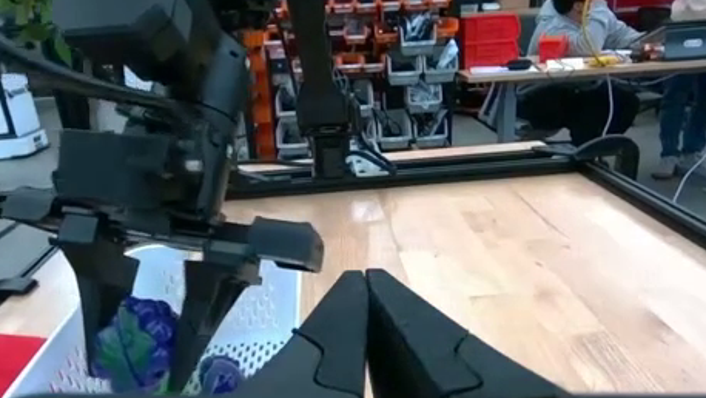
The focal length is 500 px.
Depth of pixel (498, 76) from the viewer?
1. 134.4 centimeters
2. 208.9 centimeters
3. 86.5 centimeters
2.
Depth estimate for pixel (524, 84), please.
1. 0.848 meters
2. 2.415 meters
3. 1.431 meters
2.
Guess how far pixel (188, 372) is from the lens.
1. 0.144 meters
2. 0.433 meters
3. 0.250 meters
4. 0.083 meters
3.
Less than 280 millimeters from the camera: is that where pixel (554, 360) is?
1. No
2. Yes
1.
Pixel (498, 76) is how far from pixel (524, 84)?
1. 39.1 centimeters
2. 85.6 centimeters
1.
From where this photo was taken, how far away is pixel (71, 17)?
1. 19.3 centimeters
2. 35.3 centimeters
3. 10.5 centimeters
1.
